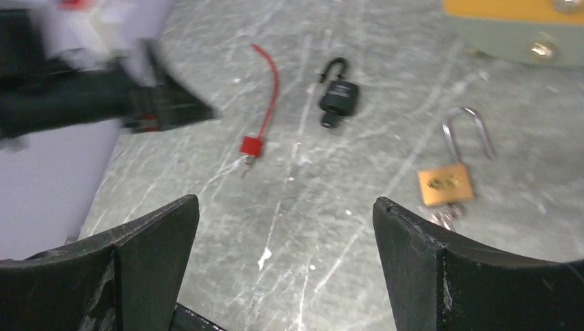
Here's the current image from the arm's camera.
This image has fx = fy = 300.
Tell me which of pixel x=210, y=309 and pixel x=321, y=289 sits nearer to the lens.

pixel x=321, y=289

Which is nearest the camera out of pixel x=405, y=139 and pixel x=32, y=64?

pixel x=32, y=64

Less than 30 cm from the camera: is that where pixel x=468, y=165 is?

no

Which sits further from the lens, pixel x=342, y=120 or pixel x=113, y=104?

pixel x=342, y=120

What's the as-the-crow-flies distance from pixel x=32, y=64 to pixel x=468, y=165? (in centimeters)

approx. 48.8 cm

